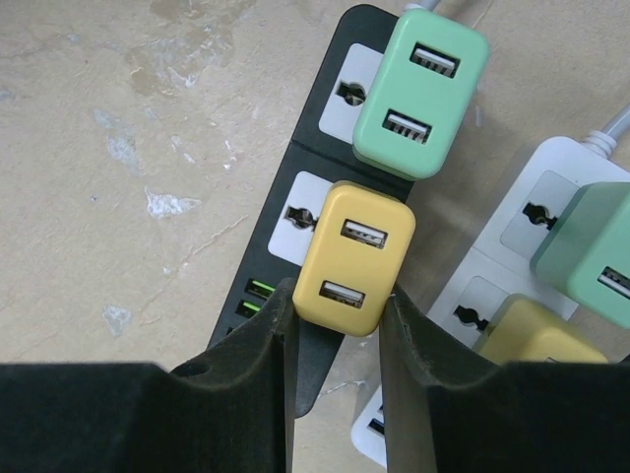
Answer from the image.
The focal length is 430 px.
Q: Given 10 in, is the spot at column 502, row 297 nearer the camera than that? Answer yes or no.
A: yes
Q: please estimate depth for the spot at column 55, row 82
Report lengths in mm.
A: 232 mm
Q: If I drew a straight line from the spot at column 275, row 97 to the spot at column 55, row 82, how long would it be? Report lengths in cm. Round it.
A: 12 cm
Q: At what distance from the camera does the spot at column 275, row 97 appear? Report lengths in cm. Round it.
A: 21 cm
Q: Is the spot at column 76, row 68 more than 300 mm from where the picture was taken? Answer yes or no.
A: no
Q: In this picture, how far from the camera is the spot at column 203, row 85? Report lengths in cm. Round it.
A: 22 cm
